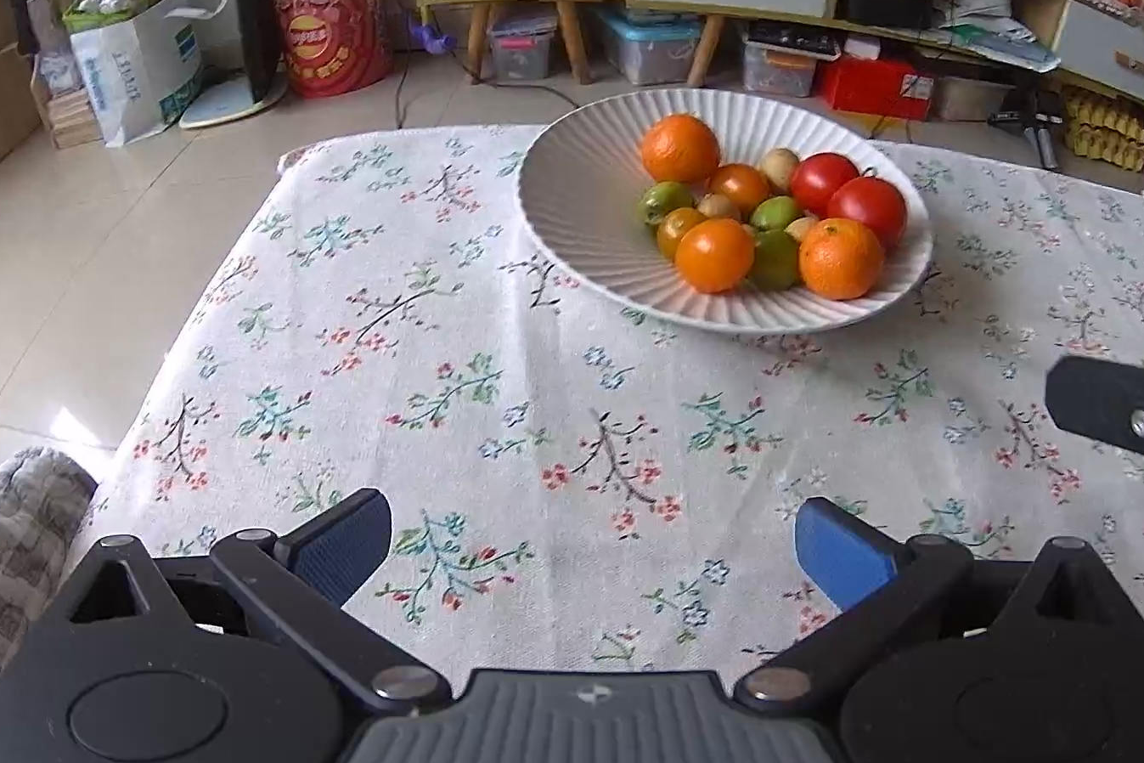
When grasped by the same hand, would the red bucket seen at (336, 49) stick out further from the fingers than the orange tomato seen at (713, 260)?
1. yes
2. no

1.

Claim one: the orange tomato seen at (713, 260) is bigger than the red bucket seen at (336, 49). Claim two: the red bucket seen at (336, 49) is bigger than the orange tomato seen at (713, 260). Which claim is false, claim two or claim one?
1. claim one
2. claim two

1.

